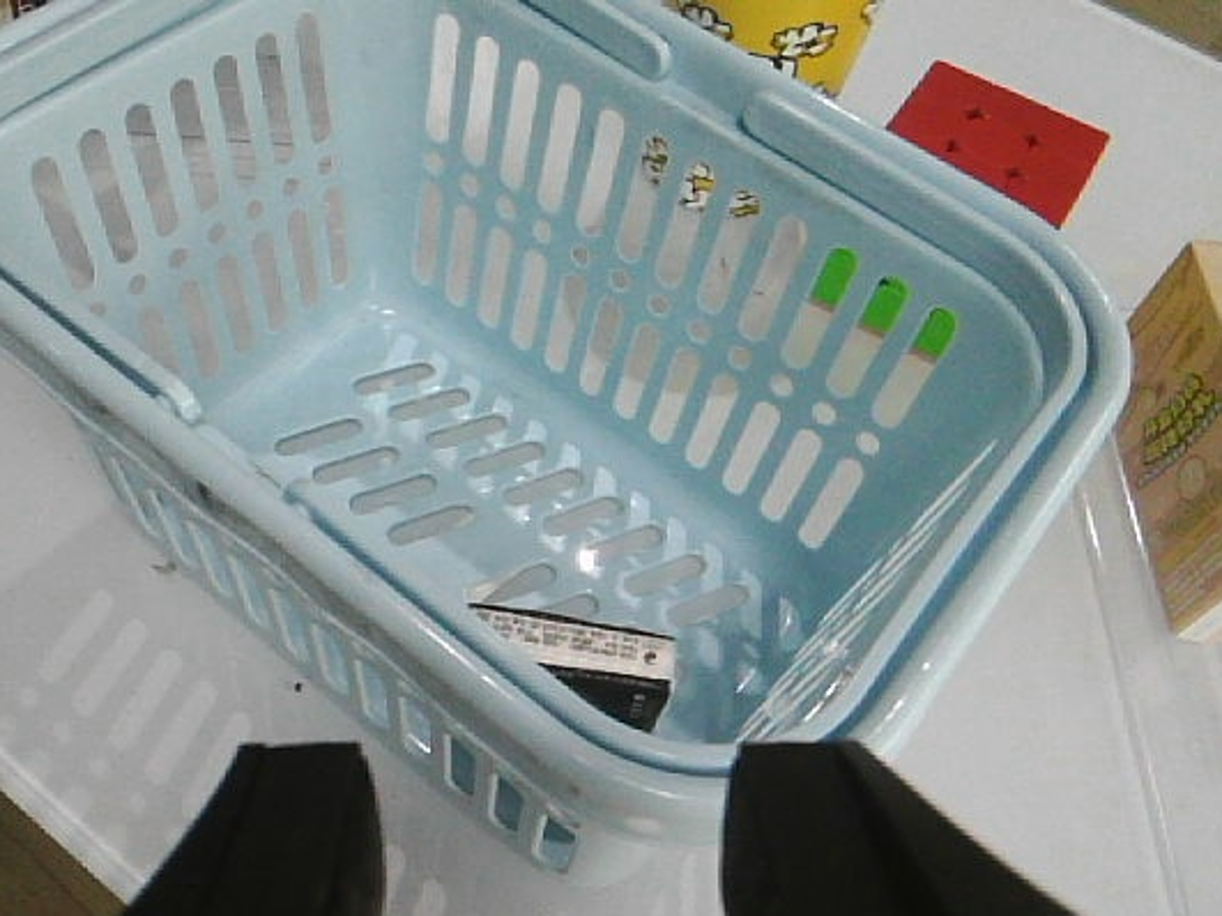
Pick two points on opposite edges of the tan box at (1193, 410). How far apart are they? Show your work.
True span ≈ 17.0 cm
Endpoints: (1193, 245), (1193, 638)
Apparent span = 638 - 245 = 393 px
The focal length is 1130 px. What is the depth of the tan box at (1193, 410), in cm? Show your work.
Depth = focal length · true span / apparent span = 1130 · 17.0 / 393 = 48.9 cm
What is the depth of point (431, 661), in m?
0.24
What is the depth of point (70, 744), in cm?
41.4
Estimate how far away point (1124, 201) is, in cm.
64.1
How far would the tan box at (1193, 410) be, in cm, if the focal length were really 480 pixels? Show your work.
Depth = focal length · true span / apparent span = 480 · 17.0 / 393 = 20.8 cm
